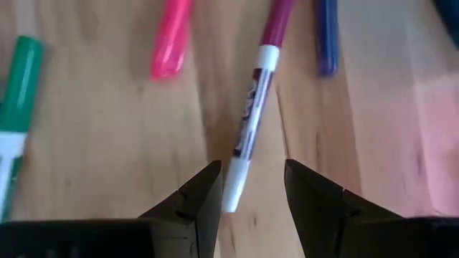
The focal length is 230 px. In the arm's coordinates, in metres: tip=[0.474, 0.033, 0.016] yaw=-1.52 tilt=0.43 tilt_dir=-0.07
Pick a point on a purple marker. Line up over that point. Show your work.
Purple marker: pixel (252, 94)
Going straight down, the gripper lands at: (252, 165)
Offset right in the picture ~ 0.000 m
Offset up in the picture ~ 0.038 m
Picture right, in the arm's axes = (cos(yaw), sin(yaw)) = (cos(-1.52), sin(-1.52)) = (0.051, -0.999)
Picture up, in the arm's axes = (-sin(yaw), cos(yaw)) = (0.999, 0.051)
Move = offset right * picture right + offset up * picture up = 0.000 * (0.051, -0.999) + 0.038 * (0.999, 0.051) = (0.038, 0.002) m
Target = tip + move = (0.474, 0.033) + (0.038, 0.002) = (0.512, 0.035) m
Length of the move = sqrt(0.038**2 + 0.002**2) = 0.038 m
Lined up to begin with (within 0.02 m)? 0.038 >= 0.02, so no
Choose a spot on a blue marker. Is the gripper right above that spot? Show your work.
Blue marker: pixel (328, 36)
Going straight down, the gripper lands at: (252, 165)
Offset right in the picture ~ 0.045 m
Offset up in the picture ~ 0.073 m
Picture right, in the arm's axes = (cos(yaw), sin(yaw)) = (cos(-1.52), sin(-1.52)) = (0.051, -0.999)
Picture up, in the arm's axes = (-sin(yaw), cos(yaw)) = (0.999, 0.051)
Move = offset right * picture right + offset up * picture up = 0.045 * (0.051, -0.999) + 0.073 * (0.999, 0.051) = (0.075, -0.041) m
Target = tip + move = (0.474, 0.033) + (0.075, -0.041) = (0.549, -0.008) m
Length of the move = sqrt(0.075**2 + (-0.041)**2) = 0.085 m
Lined up (within 0.02 m)? 0.085 >= 0.02, so no
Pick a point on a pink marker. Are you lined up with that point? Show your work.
Pink marker: pixel (173, 39)
Going straight down, the gripper lands at: (252, 165)
Offset right in the picture ~ -0.042 m
Offset up in the picture ~ 0.065 m
Picture right, in the arm's axes = (cos(yaw), sin(yaw)) = (cos(-1.52), sin(-1.52)) = (0.051, -0.999)
Picture up, in the arm's axes = (-sin(yaw), cos(yaw)) = (0.999, 0.051)
Move = offset right * picture right + offset up * picture up = -0.042 * (0.051, -0.999) + 0.065 * (0.999, 0.051) = (0.063, 0.045) m
Target = tip + move = (0.474, 0.033) + (0.063, 0.045) = (0.537, 0.078) m
Length of the move = sqrt(0.063**2 + 0.045**2) = 0.077 m
Lined up (within 0.02 m)? 0.077 >= 0.02, so no
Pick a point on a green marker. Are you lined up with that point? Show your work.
Green marker: pixel (18, 86)
Going straight down, the gripper lands at: (252, 165)
Offset right in the picture ~ -0.114 m
Offset up in the picture ~ 0.039 m
Picture right, in the arm's axes = (cos(yaw), sin(yaw)) = (cos(-1.52), sin(-1.52)) = (0.051, -0.999)
Picture up, in the arm's axes = (-sin(yaw), cos(yaw)) = (0.999, 0.051)
Move = offset right * picture right + offset up * picture up = -0.114 * (0.051, -0.999) + 0.039 * (0.999, 0.051) = (0.033, 0.116) m
Target = tip + move = (0.474, 0.033) + (0.033, 0.116) = (0.507, 0.149) m
Length of the move = sqrt(0.033**2 + 0.116**2) = 0.121 m
Lined up (within 0.02 m)? 0.121 >= 0.02, so no
